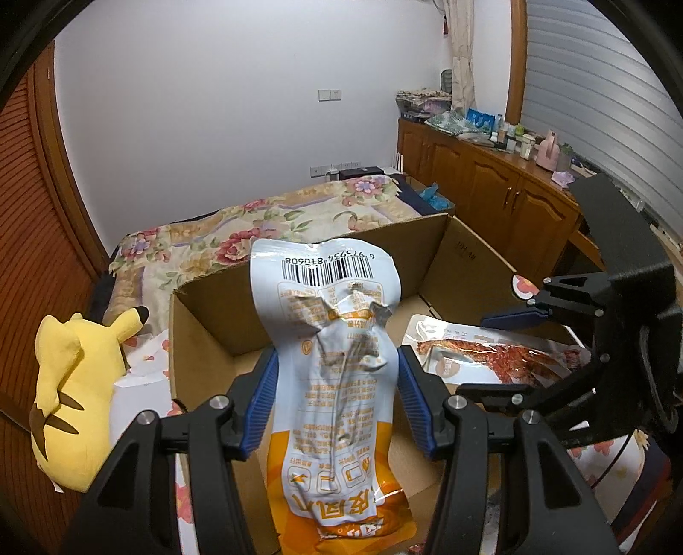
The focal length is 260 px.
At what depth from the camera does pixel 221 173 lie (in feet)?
5.277

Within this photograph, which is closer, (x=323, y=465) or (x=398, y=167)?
(x=323, y=465)

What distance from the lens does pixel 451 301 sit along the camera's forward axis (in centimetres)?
30.1

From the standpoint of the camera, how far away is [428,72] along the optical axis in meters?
1.538

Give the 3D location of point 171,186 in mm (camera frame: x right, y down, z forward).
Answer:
(-1194, -686, 1484)

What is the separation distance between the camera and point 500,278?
0.755 feet

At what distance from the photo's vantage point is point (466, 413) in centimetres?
6.8

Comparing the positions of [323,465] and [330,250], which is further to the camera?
[330,250]

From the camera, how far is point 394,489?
86mm

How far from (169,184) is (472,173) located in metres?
2.010

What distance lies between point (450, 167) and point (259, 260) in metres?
1.756

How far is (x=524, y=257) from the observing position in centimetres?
117.8

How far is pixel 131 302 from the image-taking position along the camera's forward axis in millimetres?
663

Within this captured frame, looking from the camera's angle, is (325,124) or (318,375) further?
(325,124)

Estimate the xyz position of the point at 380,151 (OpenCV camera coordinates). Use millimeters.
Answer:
(331, -1089, 1964)

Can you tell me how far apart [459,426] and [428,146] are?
6.407 feet

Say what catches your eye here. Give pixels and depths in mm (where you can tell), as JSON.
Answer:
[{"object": "yellow plush toy", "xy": [72, 397]}, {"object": "chicken-foot pouch", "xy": [477, 354], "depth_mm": 172}, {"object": "open cardboard box", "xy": [205, 324], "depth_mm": 239}, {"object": "crumpled white-and-orange snack pouch", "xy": [337, 363], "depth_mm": 97}, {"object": "flowered bedspread", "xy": [255, 222], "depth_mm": 1026}]

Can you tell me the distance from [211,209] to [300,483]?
6.660 ft
